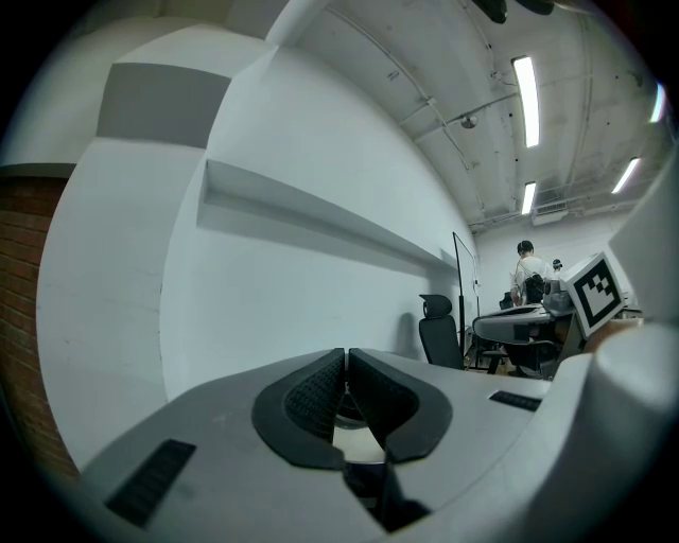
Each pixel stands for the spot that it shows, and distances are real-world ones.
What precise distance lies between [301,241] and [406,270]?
2.725 ft

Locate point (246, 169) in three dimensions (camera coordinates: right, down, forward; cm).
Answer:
(-27.4, -29.2, 37.3)

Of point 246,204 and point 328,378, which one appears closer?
point 328,378

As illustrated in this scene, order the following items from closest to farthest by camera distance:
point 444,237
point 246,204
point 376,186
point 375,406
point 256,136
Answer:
point 375,406 → point 256,136 → point 246,204 → point 376,186 → point 444,237

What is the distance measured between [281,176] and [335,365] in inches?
21.03

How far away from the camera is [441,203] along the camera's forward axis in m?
1.741

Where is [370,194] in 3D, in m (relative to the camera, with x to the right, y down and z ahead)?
(0.138, -0.376, 0.736)

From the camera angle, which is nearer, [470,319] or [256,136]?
[256,136]

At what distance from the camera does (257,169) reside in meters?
0.394

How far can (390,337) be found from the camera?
3.008 feet

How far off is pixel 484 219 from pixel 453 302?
9.351ft

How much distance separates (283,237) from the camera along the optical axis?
58.5cm

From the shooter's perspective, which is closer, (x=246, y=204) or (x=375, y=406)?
(x=375, y=406)

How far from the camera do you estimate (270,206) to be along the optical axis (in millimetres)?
561

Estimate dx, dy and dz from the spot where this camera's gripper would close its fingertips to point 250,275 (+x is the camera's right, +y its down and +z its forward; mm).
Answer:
(-314, -40, 383)

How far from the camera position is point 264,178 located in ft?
1.374

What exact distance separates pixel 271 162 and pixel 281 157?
0.167 ft

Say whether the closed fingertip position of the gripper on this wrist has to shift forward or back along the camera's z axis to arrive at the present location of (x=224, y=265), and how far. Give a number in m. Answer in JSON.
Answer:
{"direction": "forward", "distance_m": 0.332}

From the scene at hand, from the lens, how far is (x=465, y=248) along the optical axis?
1.553m

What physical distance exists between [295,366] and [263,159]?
1.836 feet

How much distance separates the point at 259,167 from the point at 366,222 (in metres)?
0.479

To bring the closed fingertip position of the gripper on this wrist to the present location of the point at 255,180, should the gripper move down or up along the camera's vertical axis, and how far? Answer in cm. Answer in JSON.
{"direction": "up", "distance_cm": 33.4}

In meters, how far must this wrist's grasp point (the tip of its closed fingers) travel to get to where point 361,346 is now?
0.726

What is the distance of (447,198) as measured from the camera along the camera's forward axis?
2.063 metres

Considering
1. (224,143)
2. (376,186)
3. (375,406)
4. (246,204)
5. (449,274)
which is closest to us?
(375,406)

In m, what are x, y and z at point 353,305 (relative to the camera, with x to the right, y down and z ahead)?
(0.054, 0.169, 0.762)

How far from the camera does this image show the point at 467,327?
114.5 cm
